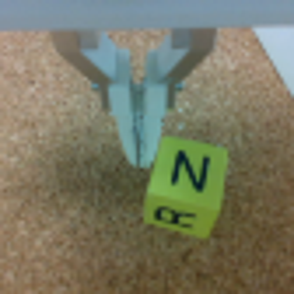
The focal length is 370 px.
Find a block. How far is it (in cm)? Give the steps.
Pixel: (187, 190)
Edge pixels: (176, 228), (199, 140)
Size in pixels = √((199 - 176)² + (228 - 140)²) = 91 px
Physical size ≈ 4.5 cm
Depth = focal length × physical size / size in pixels = 370 × 4.5 / 91 = 18.3 cm
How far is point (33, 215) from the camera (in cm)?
19.2
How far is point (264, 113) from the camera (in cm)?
24.3
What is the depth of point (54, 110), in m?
0.234
